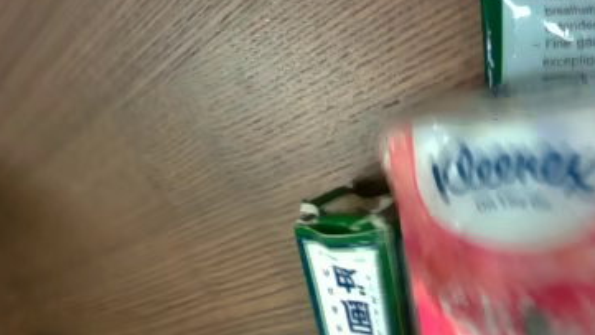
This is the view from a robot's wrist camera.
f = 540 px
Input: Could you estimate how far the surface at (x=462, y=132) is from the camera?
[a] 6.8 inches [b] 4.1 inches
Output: [b]
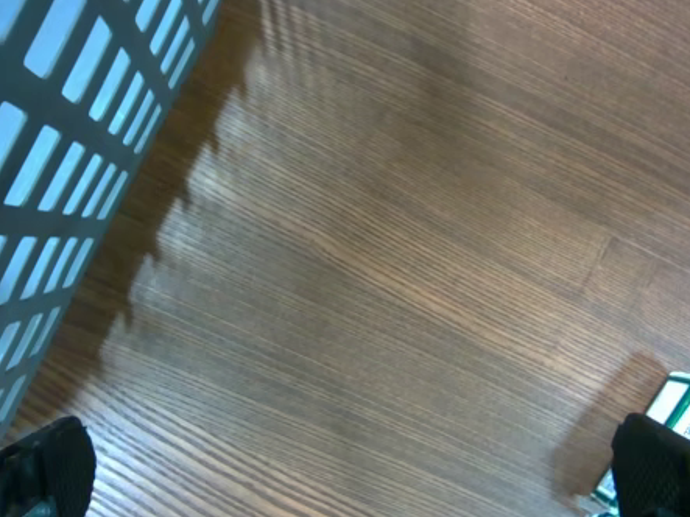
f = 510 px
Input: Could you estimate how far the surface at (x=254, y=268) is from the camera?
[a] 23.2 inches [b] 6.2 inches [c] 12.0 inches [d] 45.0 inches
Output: [c]
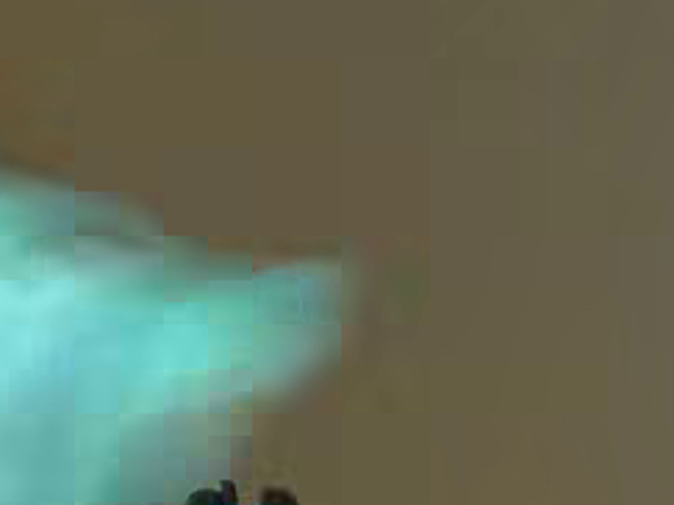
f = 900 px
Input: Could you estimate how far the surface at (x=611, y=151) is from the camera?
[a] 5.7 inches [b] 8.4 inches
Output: [b]
